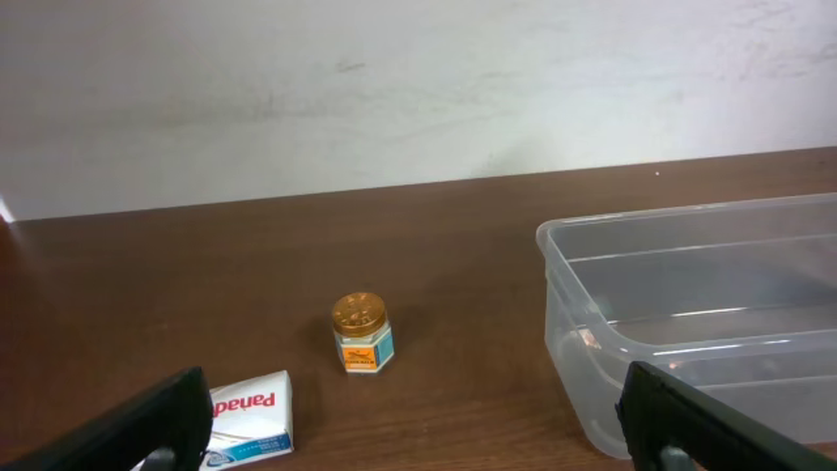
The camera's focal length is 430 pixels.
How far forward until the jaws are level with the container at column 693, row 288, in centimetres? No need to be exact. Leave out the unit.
20
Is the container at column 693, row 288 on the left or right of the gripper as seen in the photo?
right
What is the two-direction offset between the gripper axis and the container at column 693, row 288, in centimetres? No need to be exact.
right by 21, down by 11
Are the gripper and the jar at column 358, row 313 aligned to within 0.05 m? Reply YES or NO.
NO
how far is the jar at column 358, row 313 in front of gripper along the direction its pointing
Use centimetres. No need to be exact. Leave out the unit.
17
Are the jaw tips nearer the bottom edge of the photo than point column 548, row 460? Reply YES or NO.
NO
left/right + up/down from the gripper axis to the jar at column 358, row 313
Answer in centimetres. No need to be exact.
left by 4, down by 11
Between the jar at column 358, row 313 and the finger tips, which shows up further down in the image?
the finger tips
